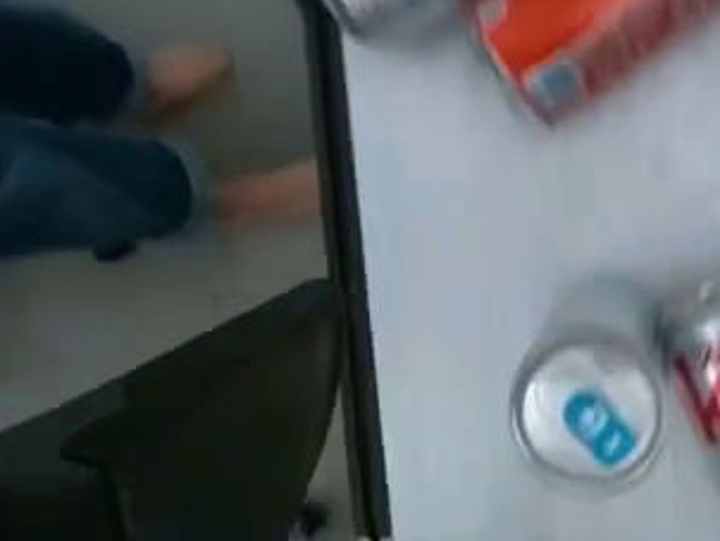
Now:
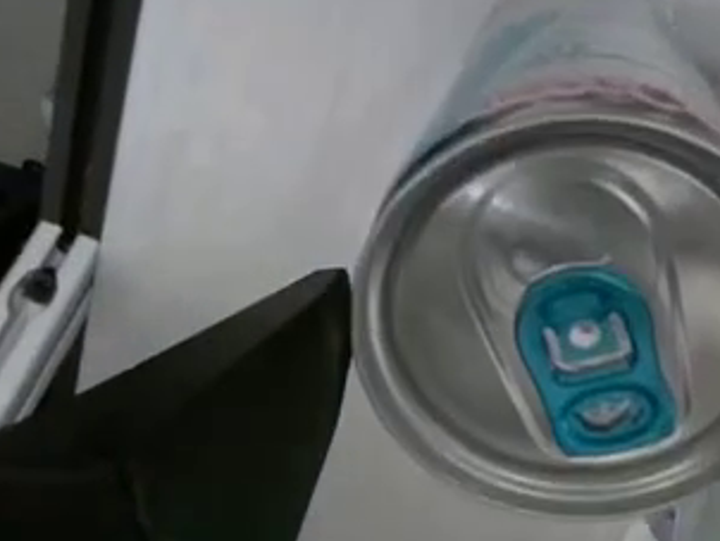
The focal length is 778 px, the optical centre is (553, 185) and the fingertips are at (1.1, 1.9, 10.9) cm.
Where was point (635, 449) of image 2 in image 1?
[626, 459]
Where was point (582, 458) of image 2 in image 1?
[611, 469]
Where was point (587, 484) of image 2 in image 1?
[617, 481]
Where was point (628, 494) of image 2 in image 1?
[631, 479]
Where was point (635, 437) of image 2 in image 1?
[624, 451]
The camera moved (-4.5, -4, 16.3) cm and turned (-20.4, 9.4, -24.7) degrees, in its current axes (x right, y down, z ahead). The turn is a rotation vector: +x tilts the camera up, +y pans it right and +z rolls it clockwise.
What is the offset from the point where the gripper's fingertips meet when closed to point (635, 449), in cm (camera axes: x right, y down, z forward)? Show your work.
Same point in image 1: (626, 459)
Lens distortion: small
Without the rotation = (626, 459) rotated by (20.4, -9.4, 24.7) degrees = (442, 158)
Parallax in y = 158 - 449 = -291 px
Pixels from centre = 158 - 185 = -27 px
Depth = (focal length * move down - pixels from centre * move ahead) / parallax = (778 * (-4) - (-27) * 16.3) / (-291) = (-3112 - (-440.1)) / (-291) = -2671.9 / (-291) = 9.2 cm
Right of the camera = (x - centre x) * depth / focal length = (635 - 553) * 9.2 / 778 = 1.0 cm
Down from the camera = (y - centre y) * depth / focal length = (449 - 185) * 9.2 / 778 = 3.1 cm
From the fingertips = (right, down, depth) - fingertips = (1.0, 3.1, 9.2) - (1.1, 1.9, 10.9) = (-0.1, 1.2, -1.7) cm
Would the fingertips close on that exact spot? yes
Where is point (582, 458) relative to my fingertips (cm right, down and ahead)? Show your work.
Same point in image 1: (611, 469)
Lens distortion: small
Without the rotation = (611, 469) rotated by (20.4, -9.4, 24.7) degrees = (426, 161)
Parallax in y = 161 - 458 = -297 px
Pixels from centre = 161 - 185 = -24 px
Depth = (focal length * move down - pixels from centre * move ahead) / parallax = (778 * (-4) - (-24) * 16.3) / (-297) = (-3112 - (-391.2)) / (-297) = -2720.8 / (-297) = 9.2 cm
Right of the camera = (x - centre x) * depth / focal length = (582 - 553) * 9.2 / 778 = 0.3 cm
Down from the camera = (y - centre y) * depth / focal length = (458 - 185) * 9.2 / 778 = 3.2 cm
From the fingertips = (right, down, depth) - fingertips = (0.3, 3.2, 9.2) - (1.1, 1.9, 10.9) = (-0.8, 1.3, -1.7) cm
Would the fingertips close on that exact spot? yes
